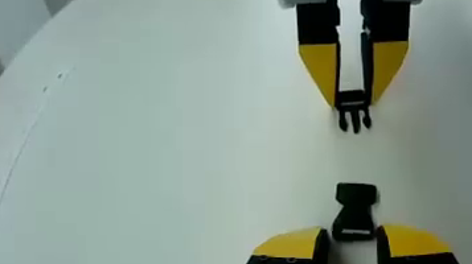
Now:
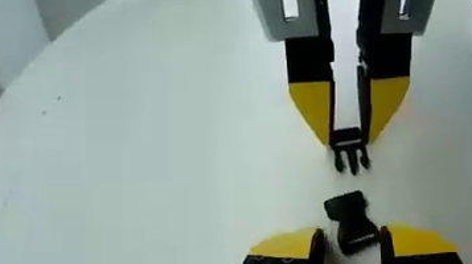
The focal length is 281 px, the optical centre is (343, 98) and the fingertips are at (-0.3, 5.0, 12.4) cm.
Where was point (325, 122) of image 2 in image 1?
[331, 82]
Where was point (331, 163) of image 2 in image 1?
[335, 123]
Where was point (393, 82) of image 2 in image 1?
[393, 45]
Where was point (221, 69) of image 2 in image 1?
[229, 39]
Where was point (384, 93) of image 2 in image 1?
[385, 55]
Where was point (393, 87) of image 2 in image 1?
[393, 50]
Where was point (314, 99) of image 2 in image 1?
[321, 60]
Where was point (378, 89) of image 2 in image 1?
[380, 51]
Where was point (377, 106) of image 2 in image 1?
[379, 67]
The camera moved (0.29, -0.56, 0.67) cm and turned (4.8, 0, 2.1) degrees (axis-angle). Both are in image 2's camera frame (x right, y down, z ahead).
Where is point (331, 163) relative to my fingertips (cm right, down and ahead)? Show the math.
Same point in image 1: (335, 123)
Lens distortion: too large to triangulate
Depth by eye ≈ 15.3 cm
Right of the camera ≈ -0.7 cm
Down from the camera ≈ 3.7 cm
From the fingertips = (right, down, depth) - fingertips = (-0.7, 3.7, 15.3) - (-0.3, 5.0, 12.4) = (-0.4, -1.3, 2.9) cm
Between the fingers? no
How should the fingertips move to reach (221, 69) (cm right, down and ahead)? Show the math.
Same point in image 1: (229, 39)
Lens distortion: too large to triangulate
Depth by eye ≈ 24.2 cm
Right of the camera ≈ -11.4 cm
Down from the camera ≈ -2.7 cm
From the fingertips = (right, down, depth) - fingertips = (-11.4, -2.7, 24.2) - (-0.3, 5.0, 12.4) = (-11.1, -7.7, 11.8) cm
Between the fingers? no
